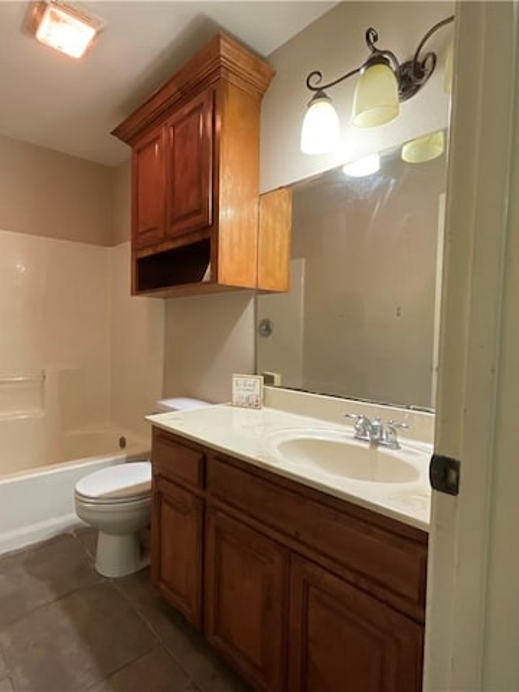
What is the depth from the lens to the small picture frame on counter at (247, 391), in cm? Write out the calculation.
Opposite edges: (247, 374), (247, 408)
True size across the view ≈ 15.1 cm
Size in the image = 408 - 374 = 34 px
Focal length ≈ 390 px
Depth = focal length · true size / size in the image = 390 · 15.1 / 34 = 173.2 cm
